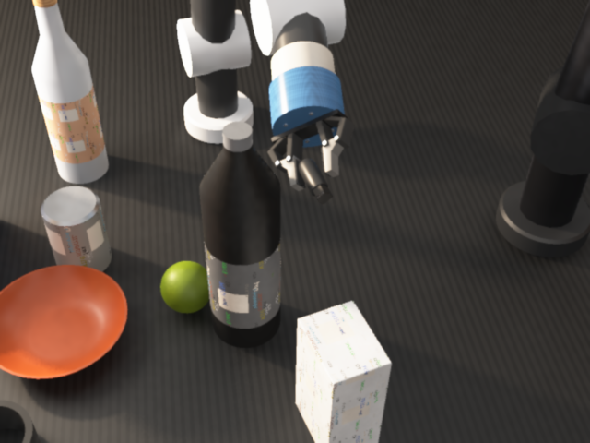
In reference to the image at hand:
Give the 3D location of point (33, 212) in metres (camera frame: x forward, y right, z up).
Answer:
(1.161, -0.382, 0.013)

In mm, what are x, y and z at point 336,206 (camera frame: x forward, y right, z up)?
(1179, 61, 23)

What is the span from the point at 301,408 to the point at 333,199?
1.215ft

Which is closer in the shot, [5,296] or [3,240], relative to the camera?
[5,296]

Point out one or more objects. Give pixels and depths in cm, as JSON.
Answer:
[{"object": "bowl", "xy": [59, 320], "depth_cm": 101.7}, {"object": "bottle", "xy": [241, 241], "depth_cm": 85.8}]

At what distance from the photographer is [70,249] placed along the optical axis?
102.4 cm

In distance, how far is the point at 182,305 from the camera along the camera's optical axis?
99.5 centimetres

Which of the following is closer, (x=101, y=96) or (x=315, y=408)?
(x=315, y=408)

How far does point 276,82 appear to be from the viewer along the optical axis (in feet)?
2.899

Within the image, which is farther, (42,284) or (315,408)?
(42,284)

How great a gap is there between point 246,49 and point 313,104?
1.212ft

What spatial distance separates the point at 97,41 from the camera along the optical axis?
148.5cm

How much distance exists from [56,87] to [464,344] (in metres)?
0.640

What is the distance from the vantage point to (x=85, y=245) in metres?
1.024

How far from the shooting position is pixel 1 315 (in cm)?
100.1

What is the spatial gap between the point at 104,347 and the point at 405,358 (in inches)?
14.59

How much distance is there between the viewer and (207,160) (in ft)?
4.097

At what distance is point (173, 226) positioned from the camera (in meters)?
1.145
